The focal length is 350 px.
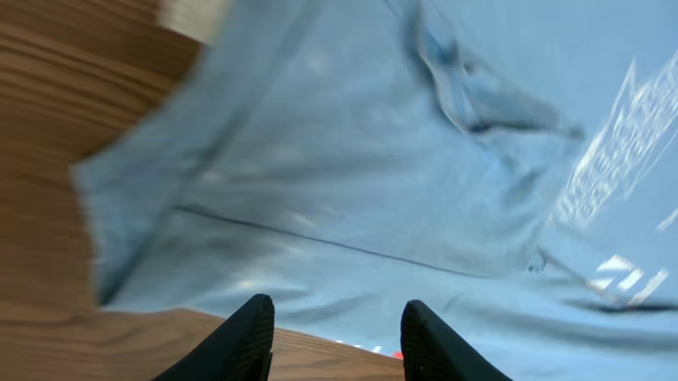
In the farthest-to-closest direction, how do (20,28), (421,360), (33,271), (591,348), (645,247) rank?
(591,348) → (645,247) → (33,271) → (20,28) → (421,360)

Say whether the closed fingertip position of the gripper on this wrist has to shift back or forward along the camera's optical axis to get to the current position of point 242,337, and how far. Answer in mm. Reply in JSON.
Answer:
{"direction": "back", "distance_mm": 27}

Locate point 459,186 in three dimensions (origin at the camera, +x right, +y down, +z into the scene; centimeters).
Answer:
(7.5, -0.3, 21.6)

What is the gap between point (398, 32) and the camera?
177mm

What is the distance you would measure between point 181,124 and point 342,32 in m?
0.096

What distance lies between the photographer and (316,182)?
0.203 meters

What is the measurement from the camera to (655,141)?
222mm

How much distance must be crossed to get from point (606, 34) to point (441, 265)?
6.58 inches

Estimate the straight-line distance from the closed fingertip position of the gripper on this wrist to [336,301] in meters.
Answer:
0.149

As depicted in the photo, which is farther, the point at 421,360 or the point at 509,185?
the point at 509,185

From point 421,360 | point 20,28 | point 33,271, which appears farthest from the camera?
point 33,271

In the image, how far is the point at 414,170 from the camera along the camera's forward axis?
20.8cm

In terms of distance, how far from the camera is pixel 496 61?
7.44 inches

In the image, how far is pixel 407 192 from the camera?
21.3 centimetres

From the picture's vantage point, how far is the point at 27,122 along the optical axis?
0.170 metres

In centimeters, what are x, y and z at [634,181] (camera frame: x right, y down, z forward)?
(20.1, -0.7, 23.2)

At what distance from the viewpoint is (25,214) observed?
18.7 cm

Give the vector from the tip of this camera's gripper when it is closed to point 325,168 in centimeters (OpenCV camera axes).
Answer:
(-0.7, -4.7, 10.5)

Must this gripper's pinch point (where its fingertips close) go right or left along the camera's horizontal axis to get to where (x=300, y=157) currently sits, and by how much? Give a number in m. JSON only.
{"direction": "left", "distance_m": 0.021}

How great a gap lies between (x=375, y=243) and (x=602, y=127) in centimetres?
16.0

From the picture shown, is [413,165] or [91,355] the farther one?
[91,355]

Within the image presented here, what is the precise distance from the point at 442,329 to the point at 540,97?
7.11 inches

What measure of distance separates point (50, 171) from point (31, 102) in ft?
0.119

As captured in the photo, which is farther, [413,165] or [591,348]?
[591,348]

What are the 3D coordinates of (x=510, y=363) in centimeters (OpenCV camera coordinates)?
(14.4, 14.5, 28.7)

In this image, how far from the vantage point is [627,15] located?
0.189m

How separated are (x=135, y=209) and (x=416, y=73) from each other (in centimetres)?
17.5
